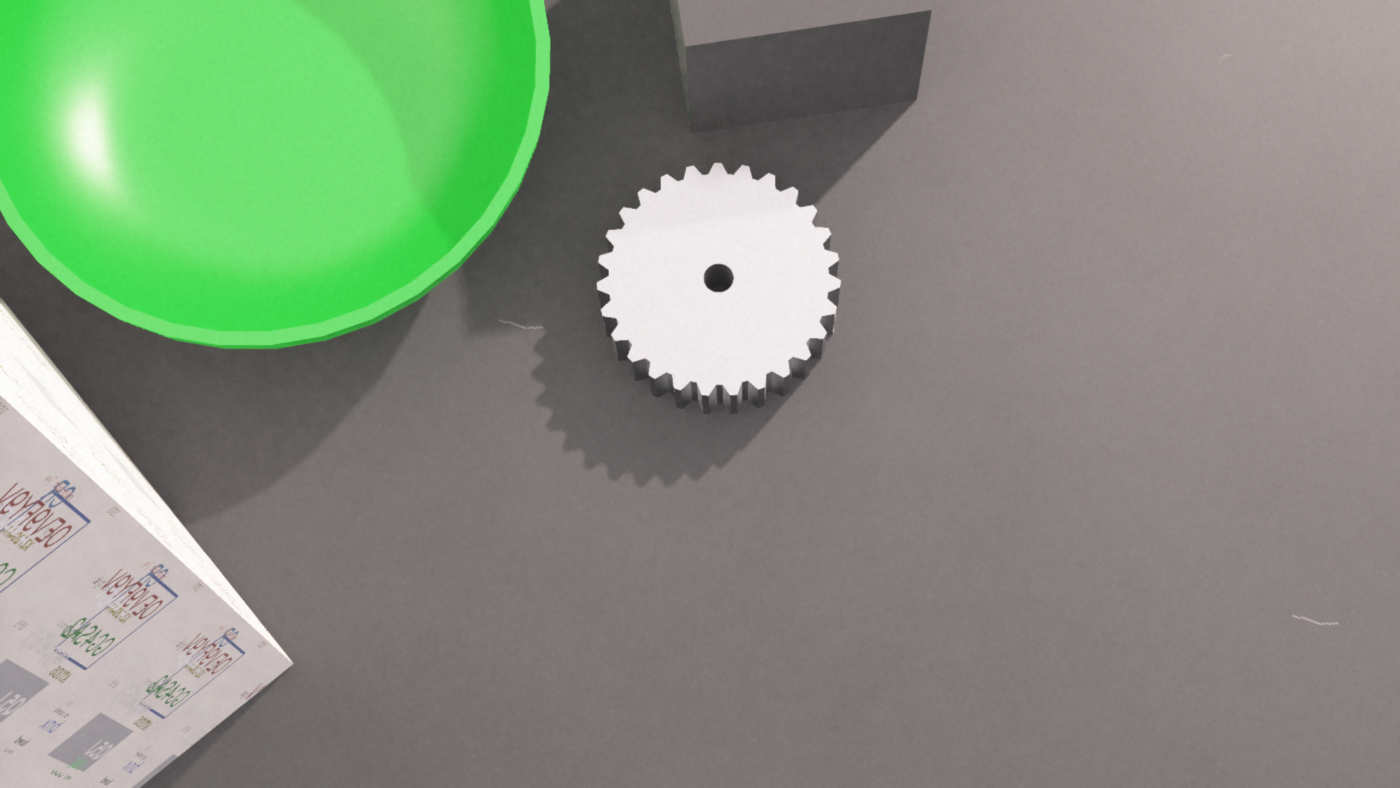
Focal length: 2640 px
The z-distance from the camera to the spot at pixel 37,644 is 0.446 metres.
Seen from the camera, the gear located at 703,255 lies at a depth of 0.582 metres.
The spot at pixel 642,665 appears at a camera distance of 0.576 metres.
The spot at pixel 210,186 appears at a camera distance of 0.602 metres.
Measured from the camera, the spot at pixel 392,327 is 0.597 metres away.
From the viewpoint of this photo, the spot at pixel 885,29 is 0.564 metres away.
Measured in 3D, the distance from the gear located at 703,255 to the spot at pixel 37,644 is 0.191 metres.
